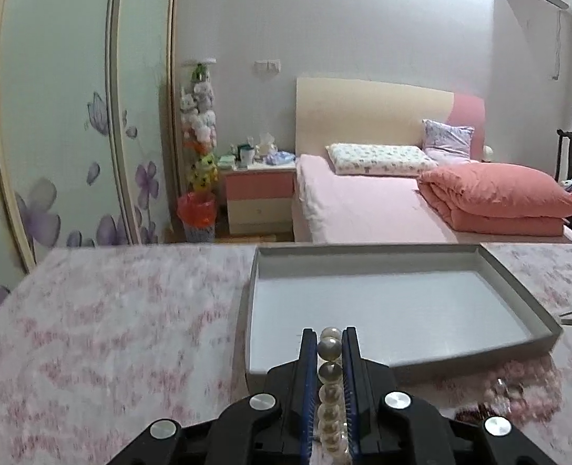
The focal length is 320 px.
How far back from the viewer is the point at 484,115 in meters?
2.102

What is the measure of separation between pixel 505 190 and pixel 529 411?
48.31 inches

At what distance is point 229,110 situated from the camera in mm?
2152

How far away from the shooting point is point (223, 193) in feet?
7.188

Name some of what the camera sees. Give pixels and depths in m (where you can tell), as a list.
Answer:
- white pearl bracelet (330, 388)
- grey tray (513, 283): 0.334 m

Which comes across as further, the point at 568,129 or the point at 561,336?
the point at 568,129

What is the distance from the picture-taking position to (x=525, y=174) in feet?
3.962

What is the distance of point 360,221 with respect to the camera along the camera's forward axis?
4.289 feet

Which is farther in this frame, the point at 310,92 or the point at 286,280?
the point at 310,92

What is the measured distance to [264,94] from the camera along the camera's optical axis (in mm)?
2120

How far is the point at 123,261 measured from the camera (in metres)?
0.458

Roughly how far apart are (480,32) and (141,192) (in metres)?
2.700

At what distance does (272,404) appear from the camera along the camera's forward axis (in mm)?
72

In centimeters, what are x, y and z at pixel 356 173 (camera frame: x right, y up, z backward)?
(40.8, 35.1, -185.5)

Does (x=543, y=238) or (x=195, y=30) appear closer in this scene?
(x=543, y=238)

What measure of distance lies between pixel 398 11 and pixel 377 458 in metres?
2.570

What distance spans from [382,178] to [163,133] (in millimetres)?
1452

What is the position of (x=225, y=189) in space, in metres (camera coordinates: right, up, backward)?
(-0.417, 0.294, -2.184)
